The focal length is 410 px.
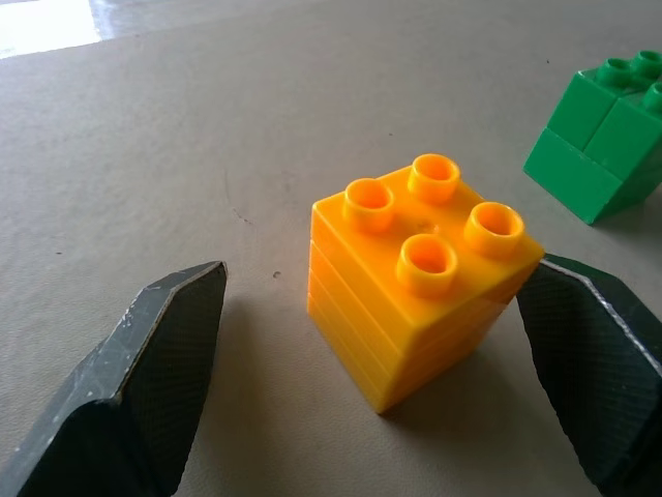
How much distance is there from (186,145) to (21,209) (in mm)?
56

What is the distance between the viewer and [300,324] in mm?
105

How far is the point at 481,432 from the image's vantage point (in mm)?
88

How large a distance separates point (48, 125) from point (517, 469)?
0.190 m

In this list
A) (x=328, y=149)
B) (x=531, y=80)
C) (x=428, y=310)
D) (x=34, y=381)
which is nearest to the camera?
(x=428, y=310)

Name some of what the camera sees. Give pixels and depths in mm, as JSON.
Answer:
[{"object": "yellow-orange cube", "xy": [420, 286], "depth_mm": 67}]

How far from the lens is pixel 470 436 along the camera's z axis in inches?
3.45

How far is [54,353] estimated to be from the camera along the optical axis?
9.4 centimetres

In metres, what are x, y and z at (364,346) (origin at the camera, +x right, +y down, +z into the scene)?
(0.007, 0.019, 0.082)

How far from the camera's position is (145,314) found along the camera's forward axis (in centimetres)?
6.7

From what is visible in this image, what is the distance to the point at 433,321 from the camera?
0.218 feet

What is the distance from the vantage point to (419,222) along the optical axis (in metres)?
0.080

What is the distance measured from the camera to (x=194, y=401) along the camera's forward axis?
8.4 centimetres

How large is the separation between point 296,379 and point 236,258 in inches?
1.56

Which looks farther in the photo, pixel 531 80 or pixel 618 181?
pixel 531 80

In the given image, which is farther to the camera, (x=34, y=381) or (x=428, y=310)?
(x=34, y=381)

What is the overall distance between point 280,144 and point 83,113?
0.275ft

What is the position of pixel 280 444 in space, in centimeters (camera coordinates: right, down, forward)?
(-1.1, 4.1, 8.5)
